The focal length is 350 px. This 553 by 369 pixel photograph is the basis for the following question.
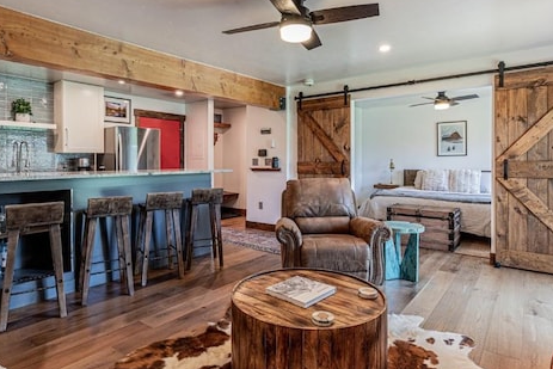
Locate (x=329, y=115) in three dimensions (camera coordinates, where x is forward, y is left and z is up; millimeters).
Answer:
(5426, -814, 1089)

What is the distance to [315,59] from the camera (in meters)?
4.21

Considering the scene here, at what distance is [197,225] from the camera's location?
14.8 ft

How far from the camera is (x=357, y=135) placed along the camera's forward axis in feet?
25.2

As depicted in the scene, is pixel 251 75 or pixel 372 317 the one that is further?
pixel 251 75

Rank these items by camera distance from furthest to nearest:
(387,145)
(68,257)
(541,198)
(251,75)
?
(387,145), (251,75), (541,198), (68,257)

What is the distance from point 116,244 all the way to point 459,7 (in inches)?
150

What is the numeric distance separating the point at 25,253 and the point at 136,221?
0.99 metres

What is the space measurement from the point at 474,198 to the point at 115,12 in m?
5.15

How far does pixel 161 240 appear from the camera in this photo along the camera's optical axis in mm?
4066

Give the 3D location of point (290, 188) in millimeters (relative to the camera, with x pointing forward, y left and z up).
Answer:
(3787, -151, -29)

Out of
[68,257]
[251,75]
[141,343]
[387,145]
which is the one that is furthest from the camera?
[387,145]

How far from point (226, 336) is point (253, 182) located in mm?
3979

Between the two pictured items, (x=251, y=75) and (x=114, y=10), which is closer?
(x=114, y=10)

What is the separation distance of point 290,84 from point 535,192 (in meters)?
3.58

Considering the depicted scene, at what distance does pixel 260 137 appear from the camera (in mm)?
6185

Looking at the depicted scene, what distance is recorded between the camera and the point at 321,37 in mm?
3455

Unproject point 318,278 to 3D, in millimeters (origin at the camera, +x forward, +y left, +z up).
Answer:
(2311, -267, -600)

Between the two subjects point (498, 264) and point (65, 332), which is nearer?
point (65, 332)

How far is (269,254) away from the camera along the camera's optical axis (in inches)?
180

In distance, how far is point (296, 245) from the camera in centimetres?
314

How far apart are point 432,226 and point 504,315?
85.5 inches

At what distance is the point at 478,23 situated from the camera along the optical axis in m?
3.10
